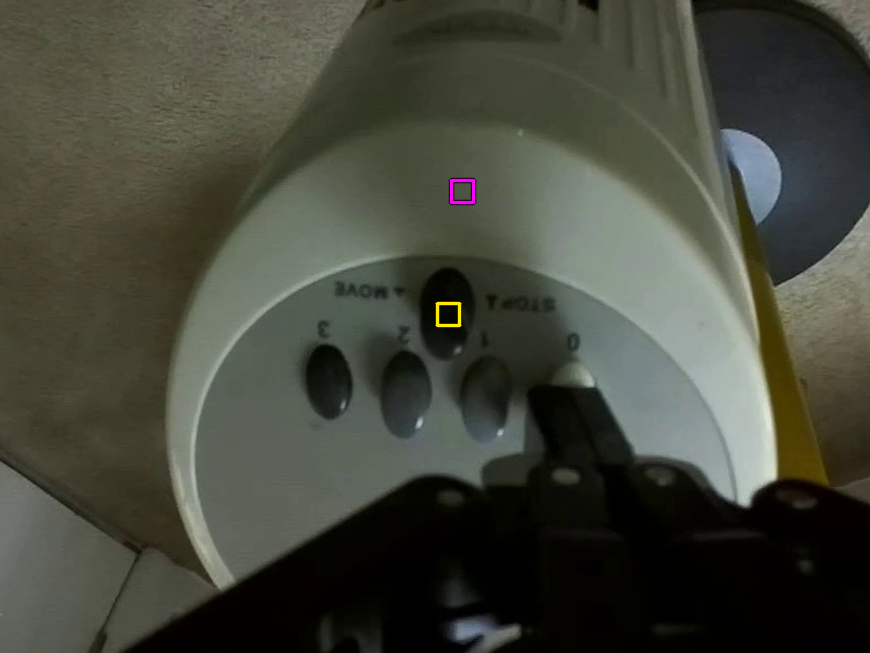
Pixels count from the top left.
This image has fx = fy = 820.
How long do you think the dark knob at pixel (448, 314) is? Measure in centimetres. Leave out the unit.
1.8
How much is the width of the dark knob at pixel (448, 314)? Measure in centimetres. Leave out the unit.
1.1
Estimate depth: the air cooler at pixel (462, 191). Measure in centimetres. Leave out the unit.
15.8
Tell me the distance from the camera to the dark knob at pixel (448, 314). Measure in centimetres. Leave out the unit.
16.2
